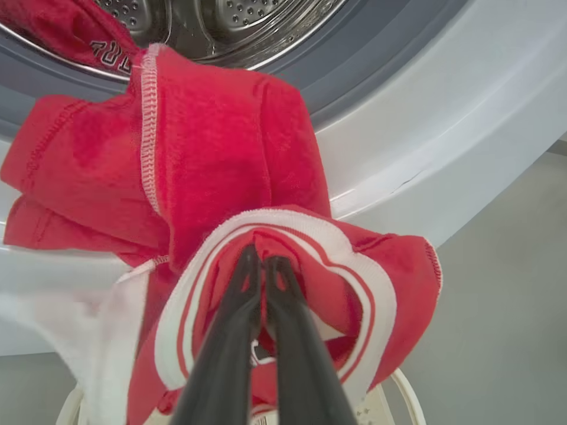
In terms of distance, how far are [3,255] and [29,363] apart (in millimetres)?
254

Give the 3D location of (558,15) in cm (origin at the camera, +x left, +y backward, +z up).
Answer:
(-15.2, -16.3, 11.0)

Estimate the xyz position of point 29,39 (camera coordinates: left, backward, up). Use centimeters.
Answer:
(17.1, -17.8, 11.8)

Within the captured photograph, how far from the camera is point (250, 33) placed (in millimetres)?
222

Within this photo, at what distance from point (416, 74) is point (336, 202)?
0.099m

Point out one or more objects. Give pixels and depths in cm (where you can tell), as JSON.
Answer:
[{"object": "red fabric", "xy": [214, 135]}, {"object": "steel drum", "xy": [226, 23], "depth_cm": 21.4}]

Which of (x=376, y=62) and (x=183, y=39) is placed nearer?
(x=376, y=62)

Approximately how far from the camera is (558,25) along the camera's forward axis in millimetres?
164

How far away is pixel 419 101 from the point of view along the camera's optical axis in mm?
192

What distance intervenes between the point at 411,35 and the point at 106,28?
0.195 metres

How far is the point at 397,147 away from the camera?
0.697 ft

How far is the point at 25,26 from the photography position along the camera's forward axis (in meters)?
0.173

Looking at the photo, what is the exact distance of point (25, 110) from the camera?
15.2 centimetres

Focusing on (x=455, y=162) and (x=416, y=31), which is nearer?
(x=416, y=31)

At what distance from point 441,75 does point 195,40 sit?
0.173 m

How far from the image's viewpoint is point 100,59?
0.659 feet

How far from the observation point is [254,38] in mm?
222
